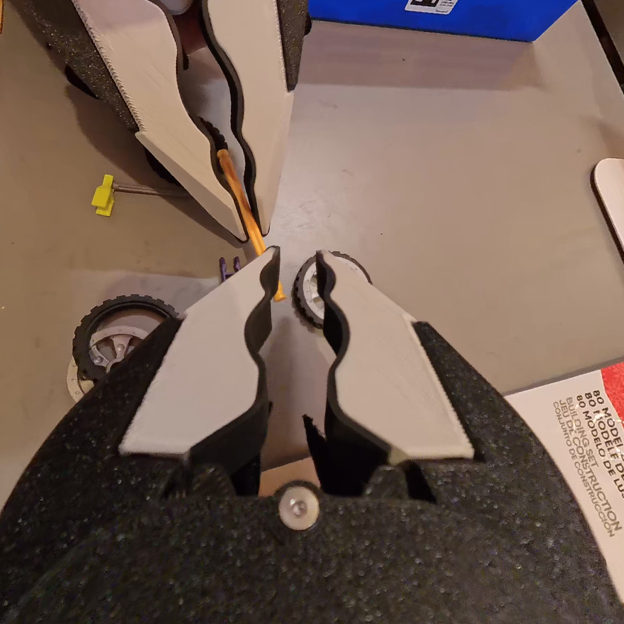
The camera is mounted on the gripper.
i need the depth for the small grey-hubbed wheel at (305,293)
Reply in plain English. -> It's about 17.8 cm away.
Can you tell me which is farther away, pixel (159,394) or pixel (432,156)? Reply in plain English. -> Pixel (432,156) is deeper.
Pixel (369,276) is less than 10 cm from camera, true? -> Nope
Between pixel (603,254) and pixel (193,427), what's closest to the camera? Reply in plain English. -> Pixel (193,427) is closer to the camera.
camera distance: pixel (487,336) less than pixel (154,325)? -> Nope
